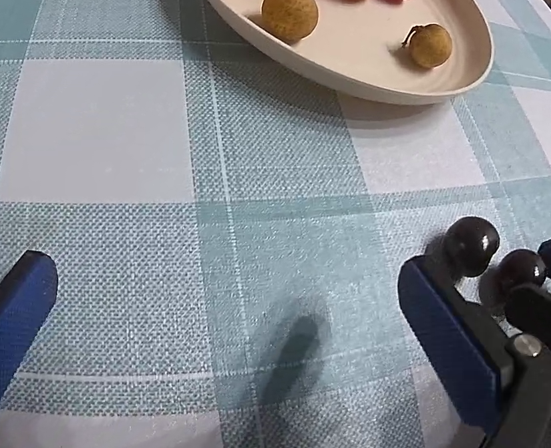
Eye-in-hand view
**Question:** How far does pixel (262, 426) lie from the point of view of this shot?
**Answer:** About 12 cm.

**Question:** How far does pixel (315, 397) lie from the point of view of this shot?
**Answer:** About 13 cm.

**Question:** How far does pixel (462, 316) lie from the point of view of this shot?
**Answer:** About 9 cm.

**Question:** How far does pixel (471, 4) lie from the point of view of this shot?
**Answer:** About 23 cm.

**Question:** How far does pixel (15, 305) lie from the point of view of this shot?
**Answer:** About 8 cm.

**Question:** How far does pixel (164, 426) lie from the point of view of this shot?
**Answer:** About 12 cm.

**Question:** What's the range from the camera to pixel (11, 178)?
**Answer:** About 13 cm.

